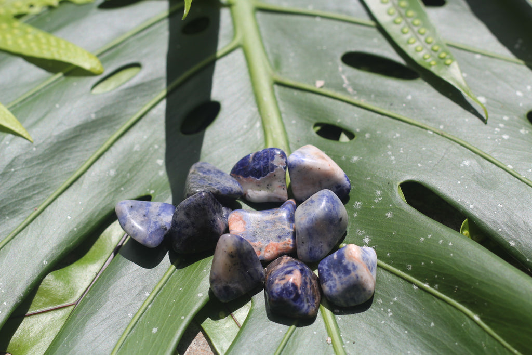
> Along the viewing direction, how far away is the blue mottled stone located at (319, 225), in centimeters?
18.1
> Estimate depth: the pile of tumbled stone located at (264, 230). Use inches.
7.4
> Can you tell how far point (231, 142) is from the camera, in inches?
8.5
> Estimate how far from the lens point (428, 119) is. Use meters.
0.214
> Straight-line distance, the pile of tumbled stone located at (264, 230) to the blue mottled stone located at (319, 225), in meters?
0.020
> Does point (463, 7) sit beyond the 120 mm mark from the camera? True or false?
True.
